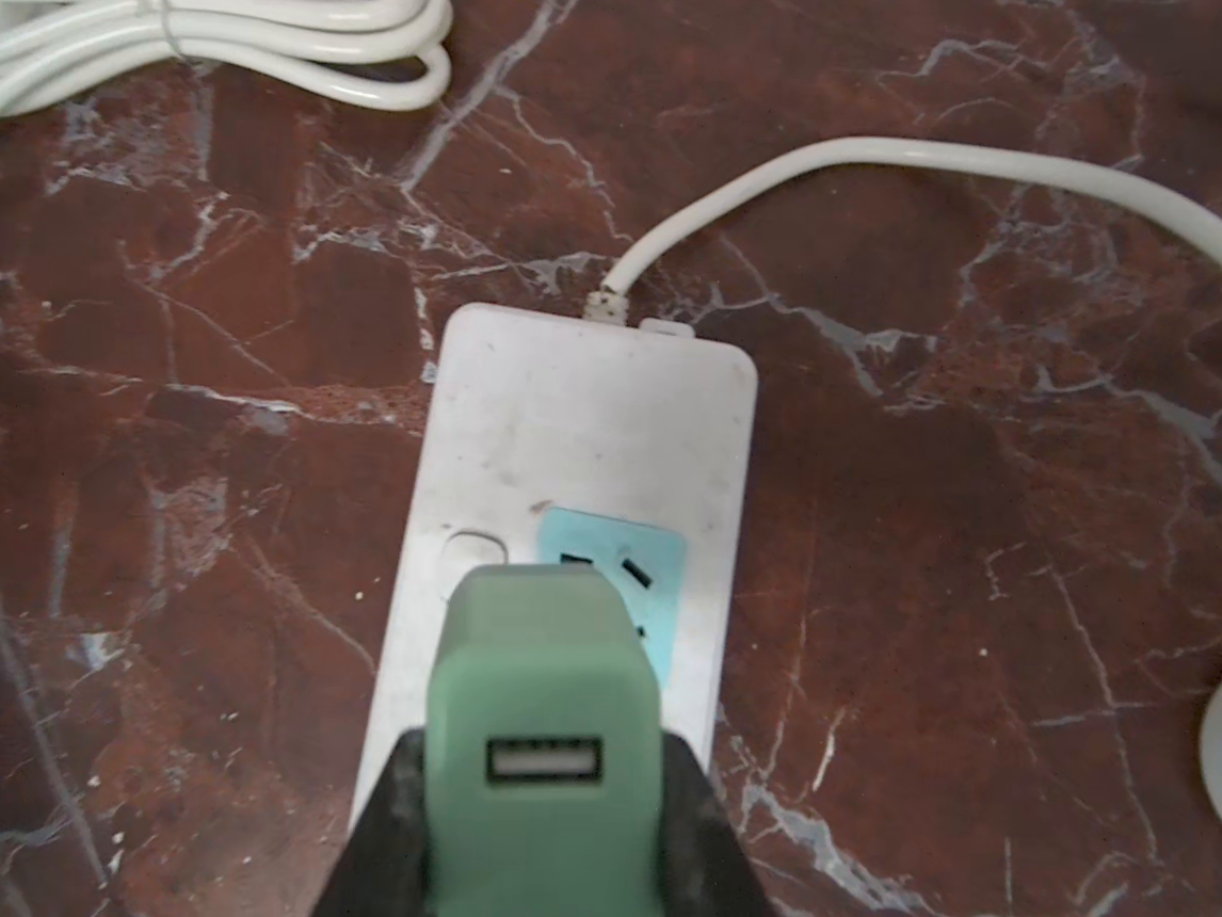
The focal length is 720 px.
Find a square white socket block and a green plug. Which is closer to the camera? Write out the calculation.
Square white socket block: pixel (592, 418), depth: about 17.6 cm
Green plug: pixel (542, 707), depth: about 7.8 cm
Compare the depths: 7.8 < 17.6
Answer: green plug
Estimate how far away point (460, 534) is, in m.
0.17
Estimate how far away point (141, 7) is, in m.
0.21
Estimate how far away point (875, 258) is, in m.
0.21
